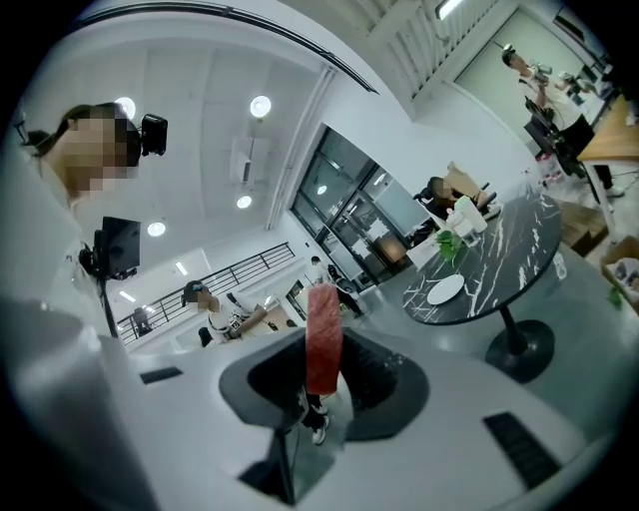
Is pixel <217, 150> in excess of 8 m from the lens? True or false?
False
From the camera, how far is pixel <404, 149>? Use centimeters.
Looks like 255.6 cm.
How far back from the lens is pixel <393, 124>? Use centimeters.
The depth is 244.4 cm.
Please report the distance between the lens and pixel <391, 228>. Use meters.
Around 3.812 m.
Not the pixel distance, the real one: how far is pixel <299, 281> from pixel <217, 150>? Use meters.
I'd say 5.505 m.
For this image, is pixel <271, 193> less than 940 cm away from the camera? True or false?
True
